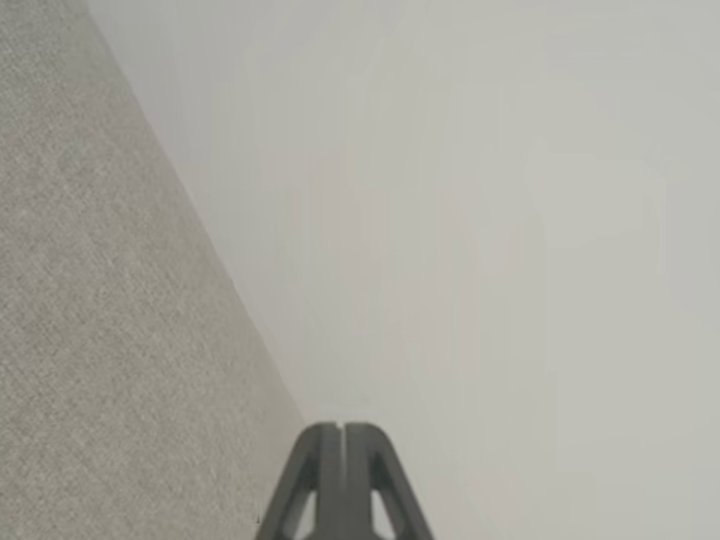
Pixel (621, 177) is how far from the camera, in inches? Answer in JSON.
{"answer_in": 22.2}
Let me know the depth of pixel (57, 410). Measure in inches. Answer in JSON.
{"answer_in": 9.8}
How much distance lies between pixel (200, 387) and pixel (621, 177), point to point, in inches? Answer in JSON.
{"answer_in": 14.4}
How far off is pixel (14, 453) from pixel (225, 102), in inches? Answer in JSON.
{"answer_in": 15.6}
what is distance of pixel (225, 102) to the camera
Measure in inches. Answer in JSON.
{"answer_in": 22.6}
